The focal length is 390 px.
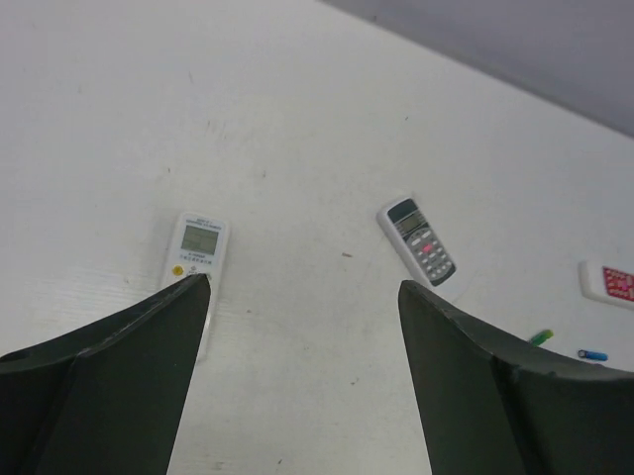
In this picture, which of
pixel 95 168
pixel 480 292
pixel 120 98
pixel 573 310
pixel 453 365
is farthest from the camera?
pixel 573 310

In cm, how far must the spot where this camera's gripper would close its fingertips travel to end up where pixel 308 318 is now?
24.6

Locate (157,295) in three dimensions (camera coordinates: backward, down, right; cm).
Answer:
(-12.4, 1.7, -5.0)

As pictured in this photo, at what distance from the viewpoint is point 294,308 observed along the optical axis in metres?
0.386

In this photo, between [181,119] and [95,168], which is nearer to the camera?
[95,168]

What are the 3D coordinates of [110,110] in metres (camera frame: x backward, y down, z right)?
(-0.374, -0.128, -0.198)

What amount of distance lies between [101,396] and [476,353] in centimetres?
7.8

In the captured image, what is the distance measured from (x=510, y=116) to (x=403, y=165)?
248mm

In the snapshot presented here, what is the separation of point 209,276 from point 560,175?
56.8cm

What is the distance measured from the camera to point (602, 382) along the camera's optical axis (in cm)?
4.3

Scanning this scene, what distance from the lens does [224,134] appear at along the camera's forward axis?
41.2 cm

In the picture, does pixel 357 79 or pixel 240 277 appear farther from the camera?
pixel 357 79

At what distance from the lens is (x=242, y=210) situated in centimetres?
39.5

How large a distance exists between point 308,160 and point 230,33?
0.586 ft

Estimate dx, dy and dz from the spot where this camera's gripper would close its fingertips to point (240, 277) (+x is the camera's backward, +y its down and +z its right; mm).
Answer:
(-225, 17, -67)

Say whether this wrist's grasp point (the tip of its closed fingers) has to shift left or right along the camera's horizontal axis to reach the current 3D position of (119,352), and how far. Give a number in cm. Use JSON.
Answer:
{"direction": "left", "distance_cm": 3.9}

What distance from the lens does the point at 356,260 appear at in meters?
0.428

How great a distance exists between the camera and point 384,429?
384mm

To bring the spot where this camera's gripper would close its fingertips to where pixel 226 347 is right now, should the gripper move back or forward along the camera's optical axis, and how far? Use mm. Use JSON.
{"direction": "forward", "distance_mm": 201}

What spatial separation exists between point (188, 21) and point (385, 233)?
1.079 feet

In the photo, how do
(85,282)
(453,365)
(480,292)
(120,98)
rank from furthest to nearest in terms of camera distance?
(480,292) → (120,98) → (85,282) → (453,365)

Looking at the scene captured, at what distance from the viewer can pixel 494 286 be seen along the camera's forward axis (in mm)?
492

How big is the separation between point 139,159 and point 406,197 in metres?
0.293

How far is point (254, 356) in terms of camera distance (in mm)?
358

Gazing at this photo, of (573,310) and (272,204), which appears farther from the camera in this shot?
(573,310)

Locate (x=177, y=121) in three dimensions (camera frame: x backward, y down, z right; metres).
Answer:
(-0.397, -0.124, -0.141)

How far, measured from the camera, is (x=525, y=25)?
0.554 metres
